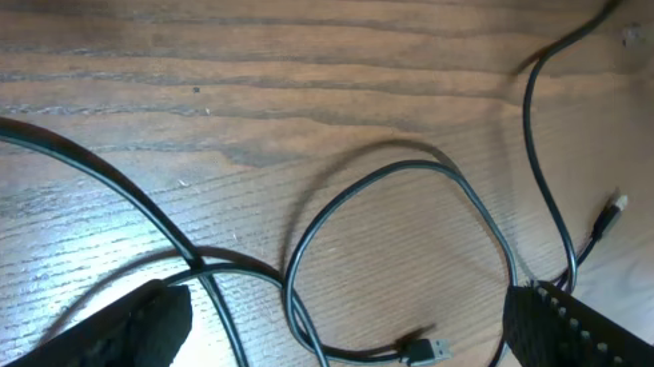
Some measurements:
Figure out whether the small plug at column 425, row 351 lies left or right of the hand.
Right, I think.
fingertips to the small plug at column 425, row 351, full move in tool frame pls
Shift 48mm to the right, 160mm down and 119mm forward.
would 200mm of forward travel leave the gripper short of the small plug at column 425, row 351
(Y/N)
N
